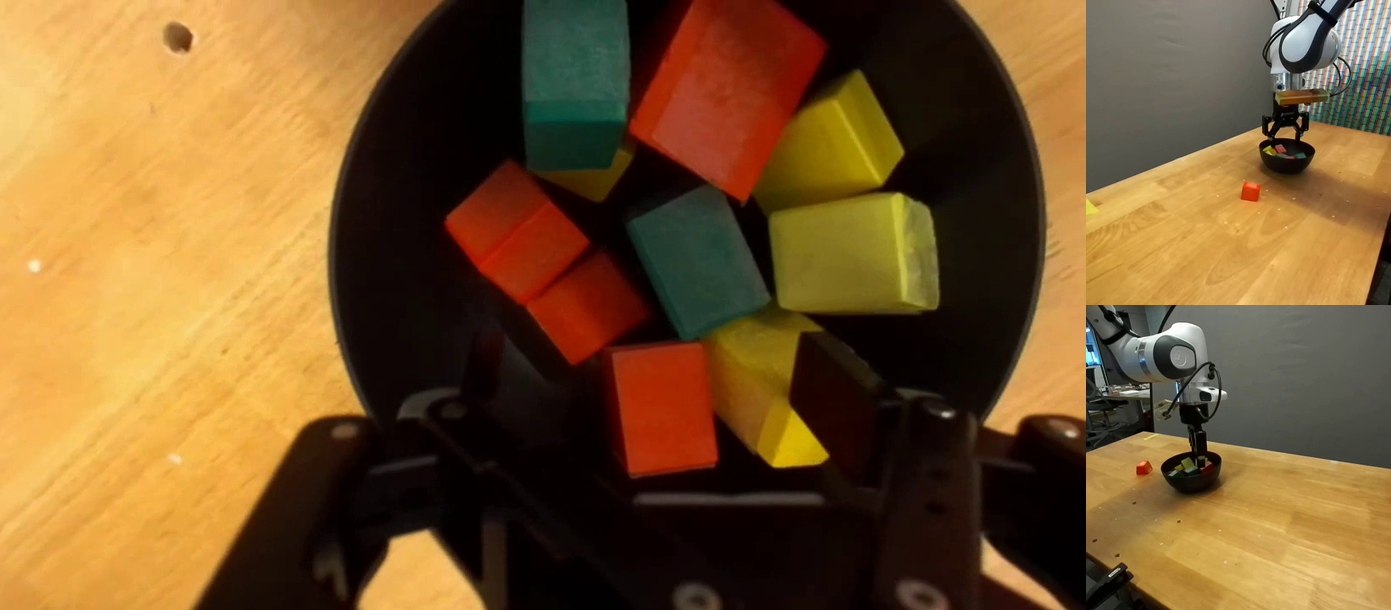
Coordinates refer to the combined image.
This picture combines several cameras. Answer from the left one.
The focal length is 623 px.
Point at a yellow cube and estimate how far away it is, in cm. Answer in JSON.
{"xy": [750, 372], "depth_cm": 17.1}
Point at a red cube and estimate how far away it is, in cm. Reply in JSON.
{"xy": [664, 409], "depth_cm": 17.9}
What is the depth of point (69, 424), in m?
0.250
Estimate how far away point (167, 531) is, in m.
0.262
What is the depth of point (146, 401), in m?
0.244
